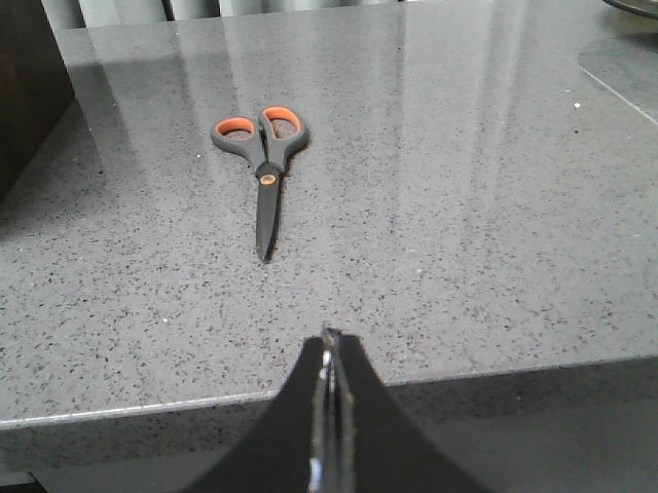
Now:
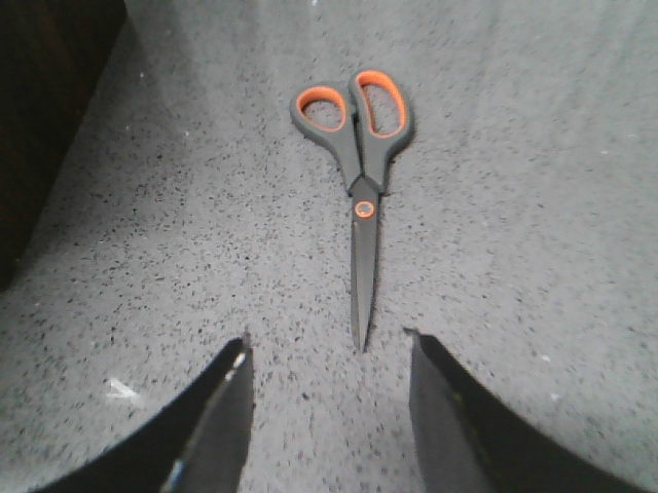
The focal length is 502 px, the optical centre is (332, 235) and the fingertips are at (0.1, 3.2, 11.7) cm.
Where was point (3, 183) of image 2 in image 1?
out of view
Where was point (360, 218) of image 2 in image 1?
[264, 185]
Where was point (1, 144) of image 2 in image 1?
out of view
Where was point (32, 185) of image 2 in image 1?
out of view
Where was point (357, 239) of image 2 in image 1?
[261, 197]
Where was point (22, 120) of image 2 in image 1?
out of view
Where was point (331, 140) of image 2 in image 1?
[242, 144]
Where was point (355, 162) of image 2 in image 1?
[261, 155]
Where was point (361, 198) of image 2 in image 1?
[266, 173]
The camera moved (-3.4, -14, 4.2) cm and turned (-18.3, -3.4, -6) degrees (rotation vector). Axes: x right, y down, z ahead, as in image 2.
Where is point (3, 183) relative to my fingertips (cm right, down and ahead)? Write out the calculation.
In image 1: out of view, so can't triangulate
Estimated depth ≈ 27.0 cm
Right of the camera ≈ -17.5 cm
Down from the camera ≈ -2.8 cm
From the fingertips = (right, down, depth) - fingertips = (-17.5, -2.8, 27.0) - (0.1, 3.2, 11.7) = (-17.6, -6.0, 15.3) cm
Between the fingers? no
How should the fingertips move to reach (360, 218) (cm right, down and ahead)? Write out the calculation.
In image 1: (264, 185)
Lens distortion: small
Without the rotation = (264, 185) rotated by (18.3, 3.4, 6) degrees = (305, 7)
Disparity in y = 7 - 218 = -211 px
Pixels from centre = 7 - 235 = -228 px
Depth = (focal length · move down - pixels from centre · move ahead) / disparity = (502 · (-14) - (-228) · 4.2) / (-211) = (-7028 - (-957.6)) / (-211) = -6070.4 / (-211) = 28.8 cm
Right of the camera = (x - centre x) · depth / focal length = (360 - 332) · 28.8 / 502 = 1.6 cm
Down from the camera = (y - centre y) · depth / focal length = (218 - 235) · 28.8 / 502 = -1.0 cm
From the fingertips = (right, down, depth) - fingertips = (1.6, -1.0, 28.8) - (0.1, 3.2, 11.7) = (1.5, -4.2, 17.1) cm
Between the fingers? no
